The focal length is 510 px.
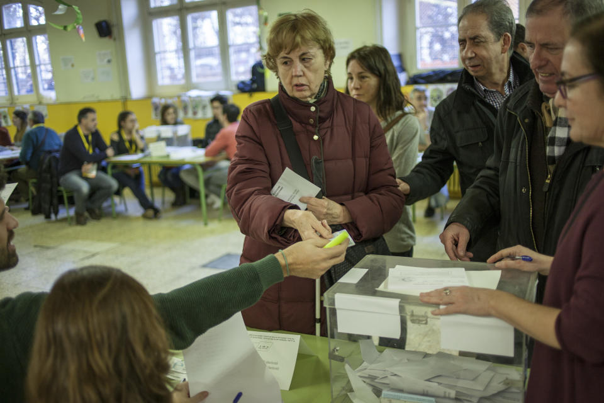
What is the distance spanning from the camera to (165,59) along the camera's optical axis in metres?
8.14

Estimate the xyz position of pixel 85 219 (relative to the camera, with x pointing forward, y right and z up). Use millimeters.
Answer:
(6359, -2708, -225)

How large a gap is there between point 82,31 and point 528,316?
298cm

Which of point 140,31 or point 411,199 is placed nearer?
point 411,199

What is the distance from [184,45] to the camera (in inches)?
311

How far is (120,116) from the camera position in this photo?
6777mm

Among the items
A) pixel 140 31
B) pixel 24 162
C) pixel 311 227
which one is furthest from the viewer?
pixel 140 31

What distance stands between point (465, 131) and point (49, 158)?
5.64 m

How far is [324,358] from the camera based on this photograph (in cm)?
138

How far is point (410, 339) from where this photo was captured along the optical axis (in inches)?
44.3

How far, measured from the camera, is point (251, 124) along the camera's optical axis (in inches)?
64.0

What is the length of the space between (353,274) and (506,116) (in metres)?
0.80

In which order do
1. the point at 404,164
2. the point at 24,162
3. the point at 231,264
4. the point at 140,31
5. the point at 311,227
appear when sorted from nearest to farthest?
the point at 311,227, the point at 404,164, the point at 231,264, the point at 24,162, the point at 140,31

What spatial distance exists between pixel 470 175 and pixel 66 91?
482 centimetres

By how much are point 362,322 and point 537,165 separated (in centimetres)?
78

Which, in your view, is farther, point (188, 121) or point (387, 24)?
point (188, 121)

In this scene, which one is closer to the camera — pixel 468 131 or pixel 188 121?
pixel 468 131

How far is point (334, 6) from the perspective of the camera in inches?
255

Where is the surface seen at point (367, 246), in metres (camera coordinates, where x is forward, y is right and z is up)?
(1.67, 0.22, -0.15)

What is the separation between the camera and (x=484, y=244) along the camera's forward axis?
6.27 ft

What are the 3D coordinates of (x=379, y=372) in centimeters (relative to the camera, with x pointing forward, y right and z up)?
(111, 17, -37)

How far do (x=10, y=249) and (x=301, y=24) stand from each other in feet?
3.47

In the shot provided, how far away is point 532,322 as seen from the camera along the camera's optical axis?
85 cm
